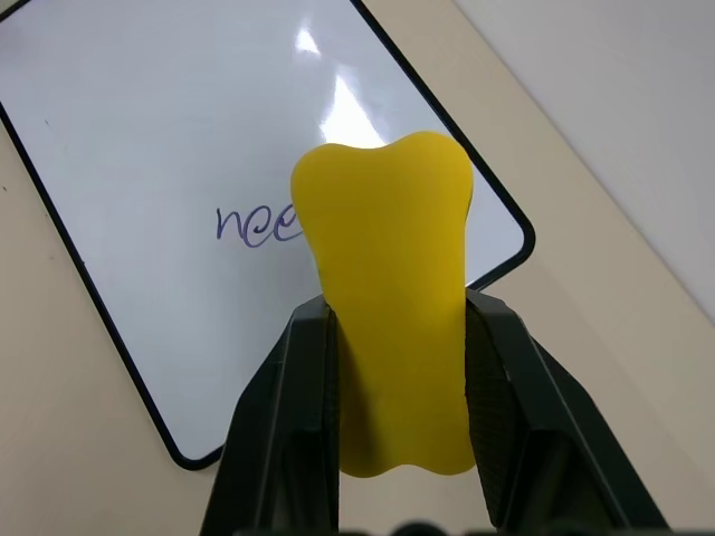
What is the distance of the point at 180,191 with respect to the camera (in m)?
0.234

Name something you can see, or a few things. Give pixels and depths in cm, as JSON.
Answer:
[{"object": "drawing", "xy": [251, 222], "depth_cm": 22.9}, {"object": "eraser", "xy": [391, 324], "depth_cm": 8.4}]

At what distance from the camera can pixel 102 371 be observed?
0.233 meters

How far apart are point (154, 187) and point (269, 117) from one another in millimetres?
72

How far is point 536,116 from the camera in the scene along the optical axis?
0.820ft

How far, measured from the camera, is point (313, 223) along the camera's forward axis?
8.5cm

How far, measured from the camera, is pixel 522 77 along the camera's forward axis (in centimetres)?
25.4

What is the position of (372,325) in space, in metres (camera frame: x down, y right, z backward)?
(0.011, 0.004, -0.084)

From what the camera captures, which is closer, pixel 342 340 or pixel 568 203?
pixel 342 340

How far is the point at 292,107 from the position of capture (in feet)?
0.749

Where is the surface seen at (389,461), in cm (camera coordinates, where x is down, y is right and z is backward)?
(3.9, 0.8, -8.8)

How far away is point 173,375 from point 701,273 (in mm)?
290

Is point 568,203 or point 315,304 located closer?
point 315,304

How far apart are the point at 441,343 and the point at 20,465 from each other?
0.243m

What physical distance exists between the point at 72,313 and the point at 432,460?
226 mm

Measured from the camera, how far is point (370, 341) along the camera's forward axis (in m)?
0.084

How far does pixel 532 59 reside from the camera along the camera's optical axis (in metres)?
0.254
